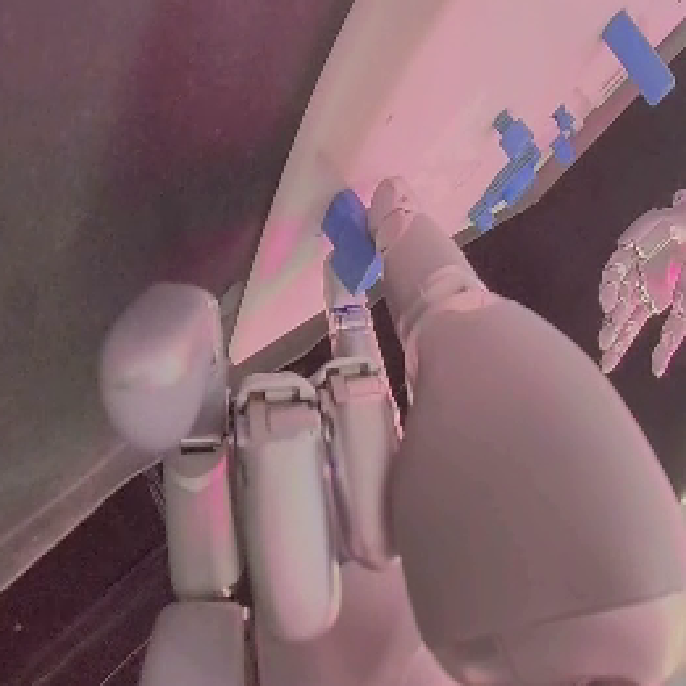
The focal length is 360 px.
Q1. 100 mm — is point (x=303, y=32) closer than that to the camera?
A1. yes

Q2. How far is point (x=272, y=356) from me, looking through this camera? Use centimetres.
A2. about 24.8 cm

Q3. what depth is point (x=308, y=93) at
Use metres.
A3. about 0.084 m

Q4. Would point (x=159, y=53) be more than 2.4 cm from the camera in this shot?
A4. yes

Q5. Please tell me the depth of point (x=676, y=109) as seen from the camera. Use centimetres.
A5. about 44.6 cm

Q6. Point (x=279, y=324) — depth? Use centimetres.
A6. about 19.8 cm

